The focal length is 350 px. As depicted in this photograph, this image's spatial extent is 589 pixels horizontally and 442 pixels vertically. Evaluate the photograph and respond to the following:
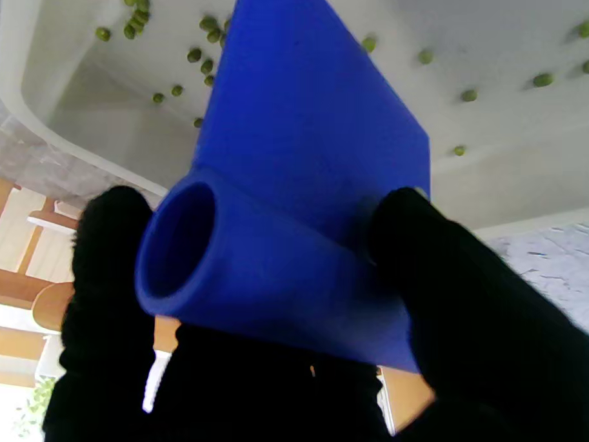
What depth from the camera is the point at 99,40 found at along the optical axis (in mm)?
158

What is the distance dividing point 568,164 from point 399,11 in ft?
0.367

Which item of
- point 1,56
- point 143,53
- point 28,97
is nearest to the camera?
point 1,56

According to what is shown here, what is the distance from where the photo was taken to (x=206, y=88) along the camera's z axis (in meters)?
0.177

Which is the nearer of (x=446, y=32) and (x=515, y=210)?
(x=446, y=32)

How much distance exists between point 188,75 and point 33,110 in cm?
7.1

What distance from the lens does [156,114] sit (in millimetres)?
194

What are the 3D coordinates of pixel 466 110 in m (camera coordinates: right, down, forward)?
(0.080, -0.052, 0.172)

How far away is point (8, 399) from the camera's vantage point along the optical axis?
26.0 centimetres

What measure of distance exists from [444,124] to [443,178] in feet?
0.144

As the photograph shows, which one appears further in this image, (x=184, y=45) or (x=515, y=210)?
(x=515, y=210)

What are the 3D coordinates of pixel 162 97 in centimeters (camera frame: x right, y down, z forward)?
(-7.2, -6.7, 18.6)

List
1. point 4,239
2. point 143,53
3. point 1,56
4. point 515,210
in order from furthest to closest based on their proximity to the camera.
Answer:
point 4,239 → point 515,210 → point 143,53 → point 1,56

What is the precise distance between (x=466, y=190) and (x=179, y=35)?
0.561 ft

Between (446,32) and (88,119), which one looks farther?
(88,119)

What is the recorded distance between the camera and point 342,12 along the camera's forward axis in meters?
0.135

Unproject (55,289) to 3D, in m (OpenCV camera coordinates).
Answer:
(-0.232, 0.066, 0.320)

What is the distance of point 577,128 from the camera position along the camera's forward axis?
0.174 meters

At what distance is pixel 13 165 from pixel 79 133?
7.09 inches

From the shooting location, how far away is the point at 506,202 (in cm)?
19.3

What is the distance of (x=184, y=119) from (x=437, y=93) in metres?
0.132

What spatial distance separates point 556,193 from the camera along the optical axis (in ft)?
0.586

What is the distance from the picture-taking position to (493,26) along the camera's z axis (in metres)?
0.135
